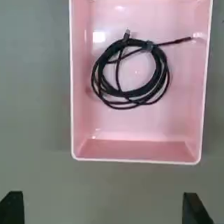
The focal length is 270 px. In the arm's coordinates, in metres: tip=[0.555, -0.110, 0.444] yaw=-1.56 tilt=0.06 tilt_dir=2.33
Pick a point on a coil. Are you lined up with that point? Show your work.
Coil: pixel (131, 70)
Going straight down, the gripper lands at: (127, 99)
Error right in the image ≈ 0.009 m
Error up in the image ≈ 0.062 m
Image right, in the arm's axes = (cos(yaw), sin(yaw)) = (cos(-1.56), sin(-1.56)) = (0.011, -1.000)
Image up, in the arm's axes = (-sin(yaw), cos(yaw)) = (1.000, 0.011)
Move = error right × image right + error up × image up = 0.009 × (0.011, -1.000) + 0.062 × (1.000, 0.011) = (0.062, -0.008) m
Goal = tip + move = (0.555, -0.110) + (0.062, -0.008) = (0.617, -0.118) m
Length of the move = √(0.062² + (-0.008)²) = 0.063 m
Lined up (within 0.02 m)? 0.063 ≥ 0.02, so no
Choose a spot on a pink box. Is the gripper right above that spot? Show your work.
Pink box: pixel (135, 148)
Going straight down, the gripper lands at: (127, 99)
Error right in the image ≈ 0.018 m
Error up in the image ≈ -0.100 m
Image right, in the arm's axes = (cos(yaw), sin(yaw)) = (cos(-1.56), sin(-1.56)) = (0.011, -1.000)
Image up, in the arm's axes = (-sin(yaw), cos(yaw)) = (1.000, 0.011)
Move = error right × image right + error up × image up = 0.018 × (0.011, -1.000) + (-0.100) × (1.000, 0.011) = (-0.100, -0.019) m
Goal = tip + move = (0.555, -0.110) + (-0.100, -0.019) = (0.455, -0.129) m
Length of the move = √((-0.100)² + (-0.019)²) = 0.102 m
Lined up (within 0.02 m)? 0.102 ≥ 0.02, so no
